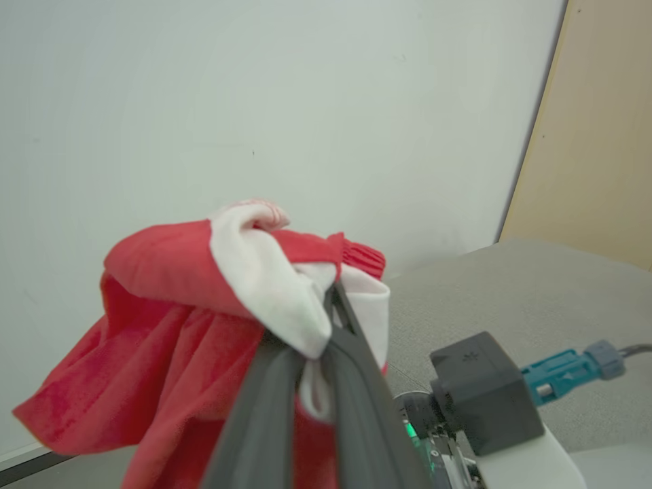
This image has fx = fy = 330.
Checking: how far is the surface at (129, 92) from my camera right now?
(1) 50.8 cm
(2) 31.6 cm
(1) 50.8 cm
For this image, is the surface at (602, 130) less than 200 cm away from the camera?
(1) Yes
(2) No
(1) Yes
Depth estimate for the surface at (71, 331), please.
(1) 53.7 cm
(2) 109.2 cm
(3) 37.7 cm
(4) 76.6 cm
(1) 53.7 cm
closer to camera: the surface at (581, 394) or the surface at (125, 401)?
(1) the surface at (125, 401)
(2) the surface at (581, 394)
(1) the surface at (125, 401)
The surface at (91, 242) and the surface at (15, 176): which is further from the camera?
(1) the surface at (91, 242)
(2) the surface at (15, 176)
(1) the surface at (91, 242)
Report the point-to-point distance between the surface at (91, 242) and the surface at (129, 92).
(1) 25.4 cm
(2) 39.0 cm
(3) 16.6 cm
(1) 25.4 cm
